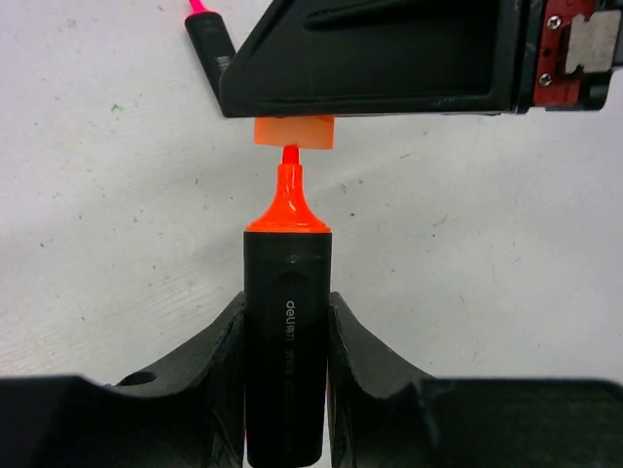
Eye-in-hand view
Could you figure out which of the spot at (588, 41) and the spot at (183, 49) is farther away? Answer: spot at (183, 49)
is the spot at (364, 159) further away than 41 centimetres from cam Answer: no
How far is the spot at (119, 237) from me, looking through this camera, in centimeters? Round it. Just the number. Answer: 22
Who's closer to the camera, the spot at (256, 83) or the spot at (148, 140)? Answer: spot at (256, 83)
For the log: distance between the spot at (183, 49) and the spot at (148, 140), in centimeters? Round it. Just the number. Answer: 8
Depth estimate for the spot at (483, 203), please. Use centimeters. Round it. Just the number. Answer: 31
